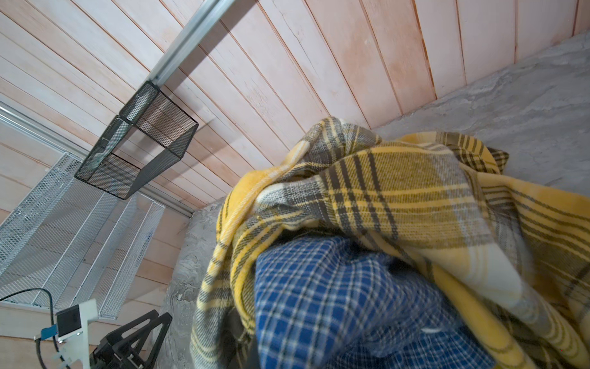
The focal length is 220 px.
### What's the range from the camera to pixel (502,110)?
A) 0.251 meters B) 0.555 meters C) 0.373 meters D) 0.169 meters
C

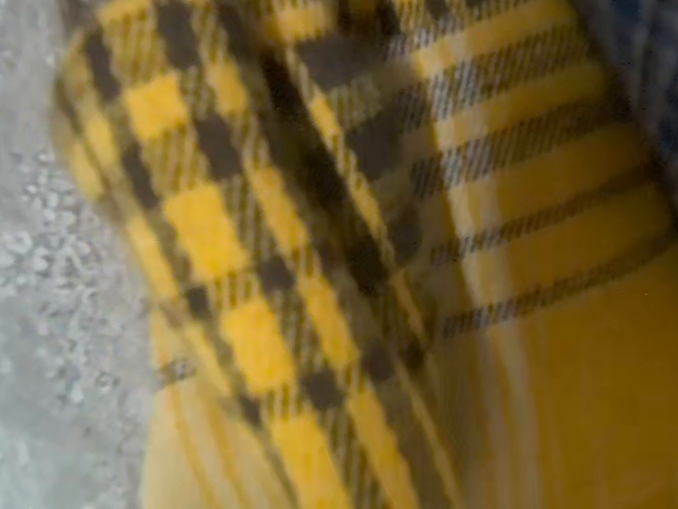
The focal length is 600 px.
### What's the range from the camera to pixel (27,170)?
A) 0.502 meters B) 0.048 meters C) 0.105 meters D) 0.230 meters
C

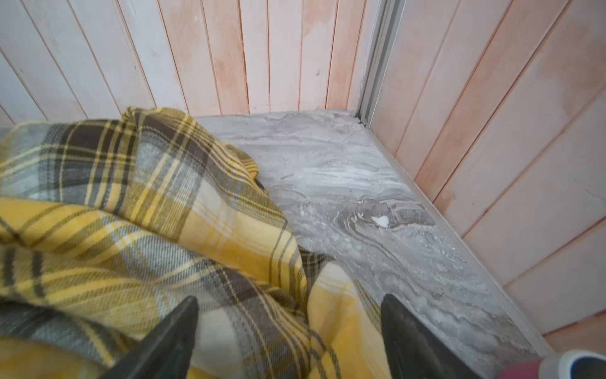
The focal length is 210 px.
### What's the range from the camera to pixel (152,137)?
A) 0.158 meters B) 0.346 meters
A

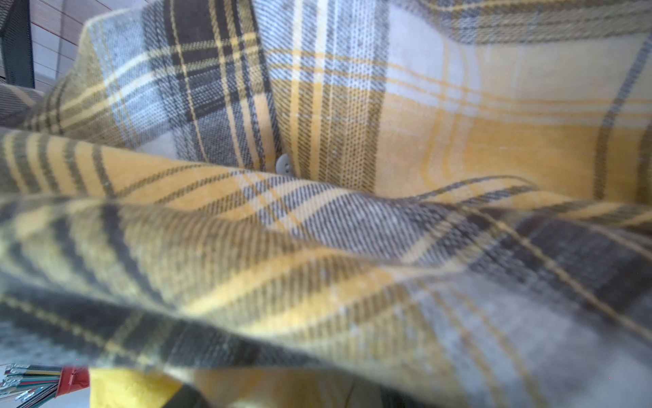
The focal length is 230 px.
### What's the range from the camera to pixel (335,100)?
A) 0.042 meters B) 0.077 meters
B

